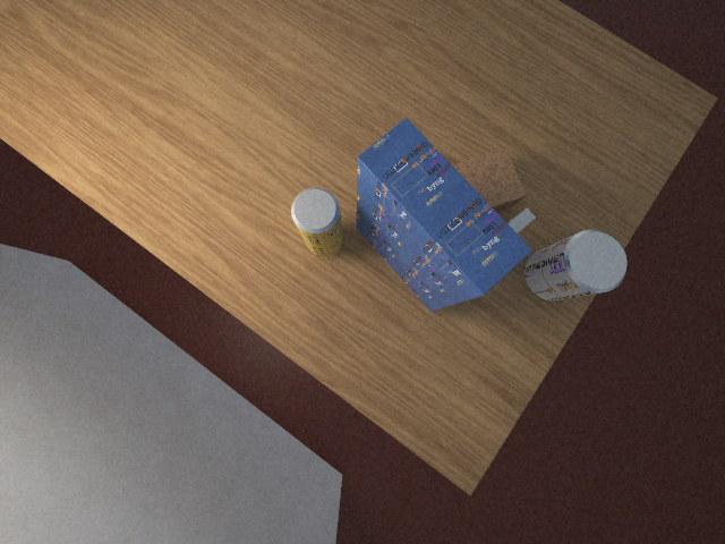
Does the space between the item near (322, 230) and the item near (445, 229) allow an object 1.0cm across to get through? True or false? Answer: true
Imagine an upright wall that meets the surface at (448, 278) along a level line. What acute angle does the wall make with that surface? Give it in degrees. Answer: around 0 degrees
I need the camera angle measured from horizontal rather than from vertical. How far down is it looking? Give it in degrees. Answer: around 81 degrees
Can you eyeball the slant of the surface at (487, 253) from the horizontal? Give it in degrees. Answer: around 0 degrees
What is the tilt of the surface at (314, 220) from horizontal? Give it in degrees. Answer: around 0 degrees
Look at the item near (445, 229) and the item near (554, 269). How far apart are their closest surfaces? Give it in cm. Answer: around 9.1cm
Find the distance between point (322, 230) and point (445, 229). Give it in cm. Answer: around 14.5cm
